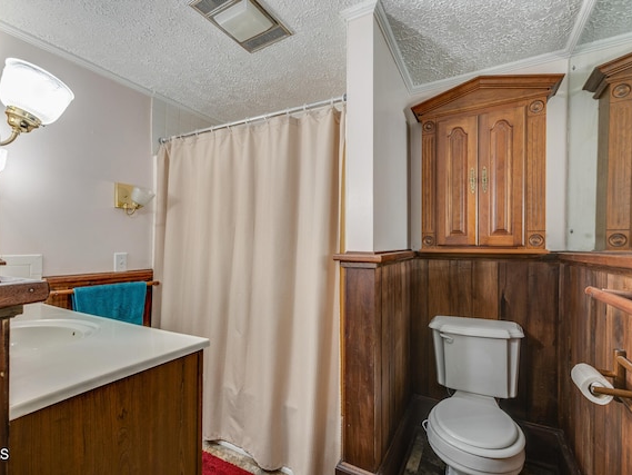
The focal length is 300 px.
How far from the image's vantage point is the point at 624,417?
0.99 m

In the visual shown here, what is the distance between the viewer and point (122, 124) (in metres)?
1.91

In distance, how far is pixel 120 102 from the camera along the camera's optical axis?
190 centimetres

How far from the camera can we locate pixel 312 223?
1.60 meters

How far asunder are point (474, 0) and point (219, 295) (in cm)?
195

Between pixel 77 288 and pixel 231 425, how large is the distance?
1153 mm

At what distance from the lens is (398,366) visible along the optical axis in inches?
65.4

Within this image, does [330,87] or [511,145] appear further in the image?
[330,87]

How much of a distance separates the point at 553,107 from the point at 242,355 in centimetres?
222

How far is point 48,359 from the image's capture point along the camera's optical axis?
30.7 inches

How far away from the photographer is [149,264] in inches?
83.7

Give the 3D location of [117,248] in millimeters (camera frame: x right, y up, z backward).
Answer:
(-1270, -72, -1907)

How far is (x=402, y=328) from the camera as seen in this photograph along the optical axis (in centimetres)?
175

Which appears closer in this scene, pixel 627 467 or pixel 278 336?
pixel 627 467

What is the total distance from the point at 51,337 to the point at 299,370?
1081 millimetres

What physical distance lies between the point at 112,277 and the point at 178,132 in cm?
113

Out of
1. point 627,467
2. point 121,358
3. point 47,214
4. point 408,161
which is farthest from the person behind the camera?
point 408,161

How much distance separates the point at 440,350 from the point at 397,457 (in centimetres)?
58

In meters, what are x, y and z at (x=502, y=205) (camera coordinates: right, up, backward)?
(1.03, 0.18, -1.73)

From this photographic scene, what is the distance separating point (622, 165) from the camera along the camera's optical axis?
127 cm

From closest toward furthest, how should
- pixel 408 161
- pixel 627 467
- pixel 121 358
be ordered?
1. pixel 121 358
2. pixel 627 467
3. pixel 408 161

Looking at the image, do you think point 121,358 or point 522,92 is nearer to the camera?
point 121,358

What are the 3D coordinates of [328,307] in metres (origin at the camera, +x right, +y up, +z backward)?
(0.06, -0.36, -1.56)
